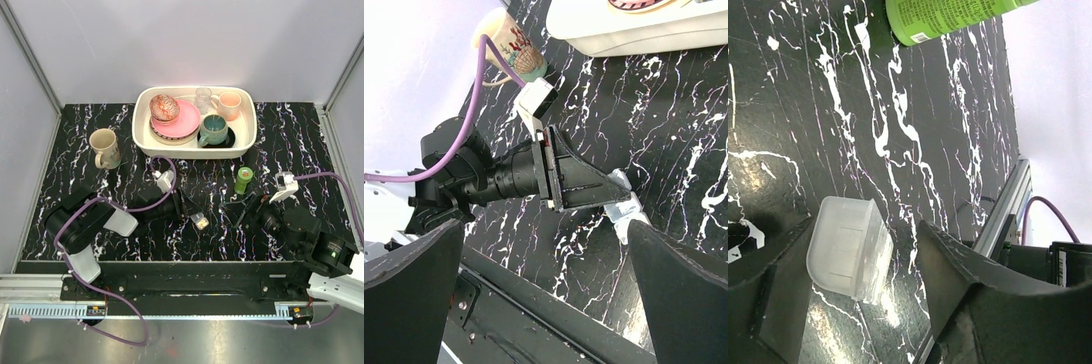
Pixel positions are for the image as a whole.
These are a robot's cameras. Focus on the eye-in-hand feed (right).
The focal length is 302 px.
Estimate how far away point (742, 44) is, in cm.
13.7
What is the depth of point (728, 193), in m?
0.130
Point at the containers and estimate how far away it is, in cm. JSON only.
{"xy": [847, 250], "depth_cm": 13.4}
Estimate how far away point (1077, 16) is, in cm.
49.9
